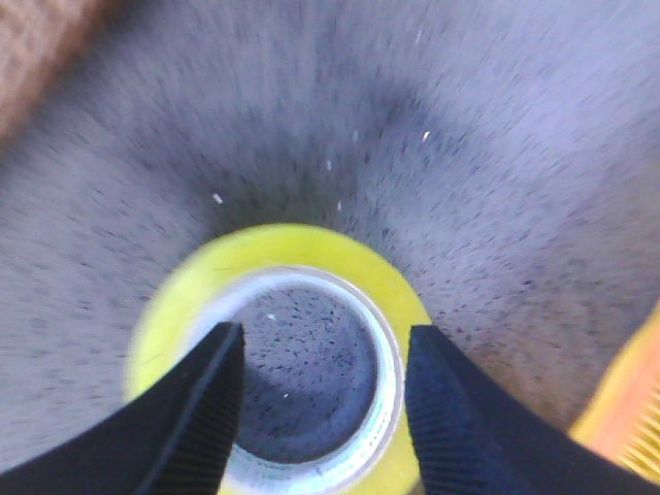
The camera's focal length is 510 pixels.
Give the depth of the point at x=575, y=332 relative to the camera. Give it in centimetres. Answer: Approximately 22.7 cm
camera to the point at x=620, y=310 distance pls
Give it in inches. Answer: Approximately 9.0 in
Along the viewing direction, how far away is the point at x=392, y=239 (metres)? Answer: Approximately 0.235 m
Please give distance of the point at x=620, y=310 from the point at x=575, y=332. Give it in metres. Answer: Approximately 0.023 m
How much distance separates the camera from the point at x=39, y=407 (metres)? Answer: Approximately 0.212 m
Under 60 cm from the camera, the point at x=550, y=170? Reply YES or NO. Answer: YES
